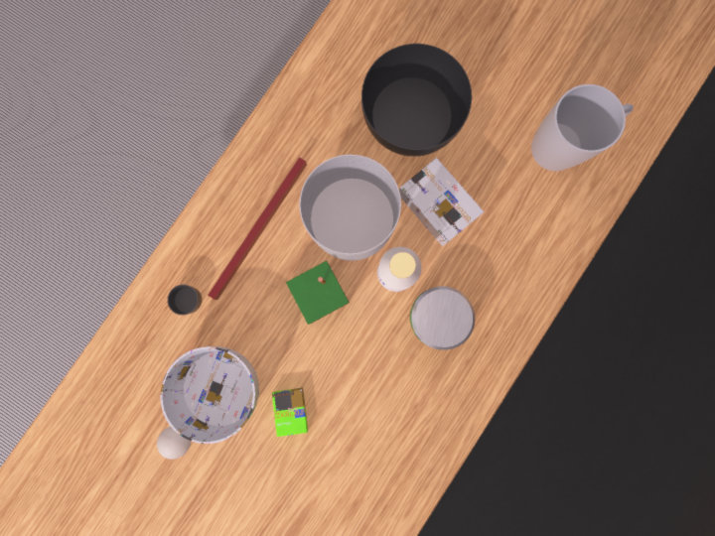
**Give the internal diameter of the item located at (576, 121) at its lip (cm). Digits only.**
8

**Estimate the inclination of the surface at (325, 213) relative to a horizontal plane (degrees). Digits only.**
0

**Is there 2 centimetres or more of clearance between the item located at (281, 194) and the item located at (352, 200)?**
yes

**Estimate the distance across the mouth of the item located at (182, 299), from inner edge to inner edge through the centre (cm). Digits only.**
4

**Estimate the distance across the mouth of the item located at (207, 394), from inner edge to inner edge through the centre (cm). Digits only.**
12

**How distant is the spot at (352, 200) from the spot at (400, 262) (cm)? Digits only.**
16

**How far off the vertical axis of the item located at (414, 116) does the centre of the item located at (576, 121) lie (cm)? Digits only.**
21

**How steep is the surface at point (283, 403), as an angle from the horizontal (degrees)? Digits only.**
0

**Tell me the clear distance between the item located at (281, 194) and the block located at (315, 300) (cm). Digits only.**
7

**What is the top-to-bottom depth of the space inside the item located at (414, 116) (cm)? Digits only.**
6

